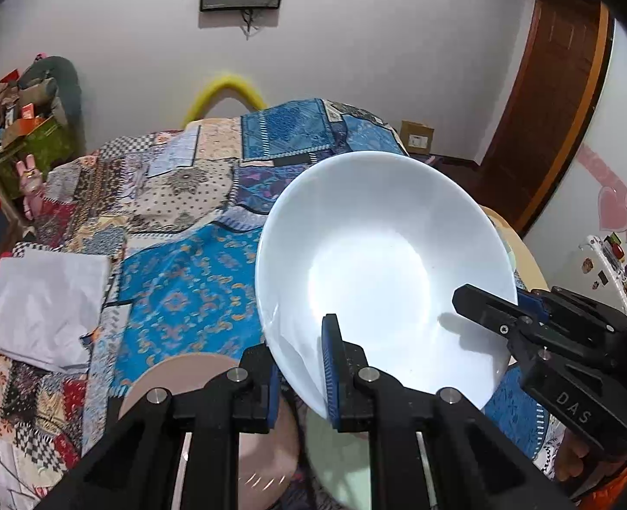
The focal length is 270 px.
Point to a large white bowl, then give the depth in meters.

(x=385, y=276), 0.154 m

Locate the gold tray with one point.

not found

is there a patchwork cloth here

yep

